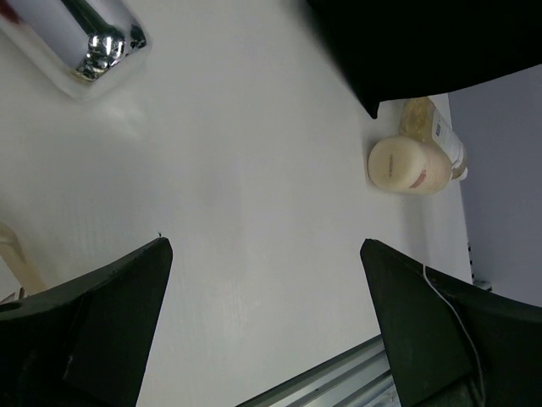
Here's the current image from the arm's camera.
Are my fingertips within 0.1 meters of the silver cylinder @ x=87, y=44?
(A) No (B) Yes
(A)
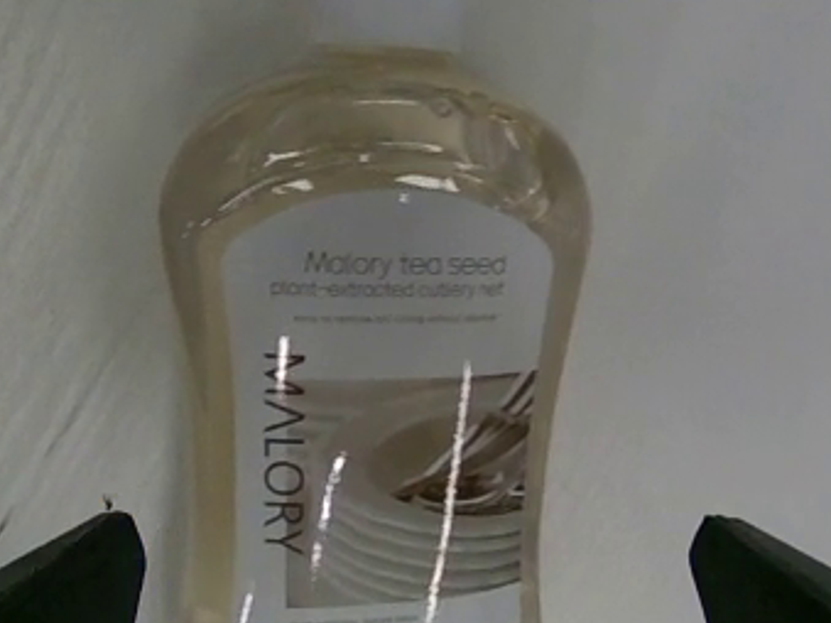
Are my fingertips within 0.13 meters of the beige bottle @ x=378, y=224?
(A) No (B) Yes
(B)
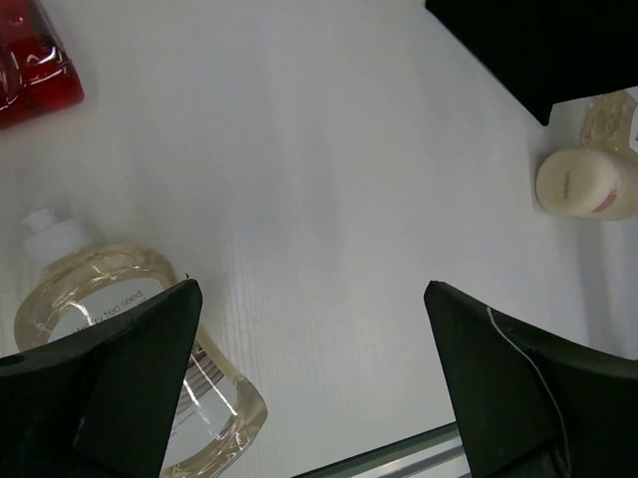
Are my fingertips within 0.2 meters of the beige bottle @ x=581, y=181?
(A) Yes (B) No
(B)
